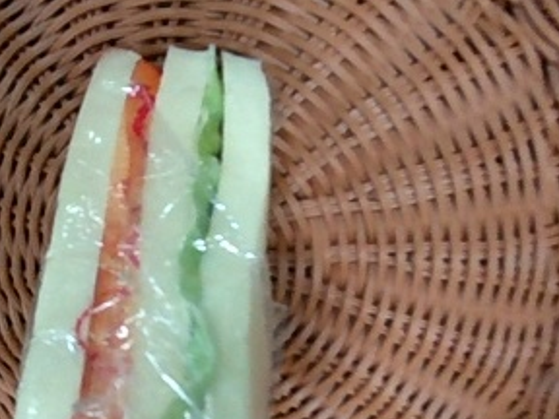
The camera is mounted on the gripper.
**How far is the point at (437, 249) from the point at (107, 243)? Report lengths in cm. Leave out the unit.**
9.8

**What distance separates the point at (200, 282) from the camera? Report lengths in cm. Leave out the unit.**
16.4

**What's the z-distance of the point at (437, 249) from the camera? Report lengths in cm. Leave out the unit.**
21.7

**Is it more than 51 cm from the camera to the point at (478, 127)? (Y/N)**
N

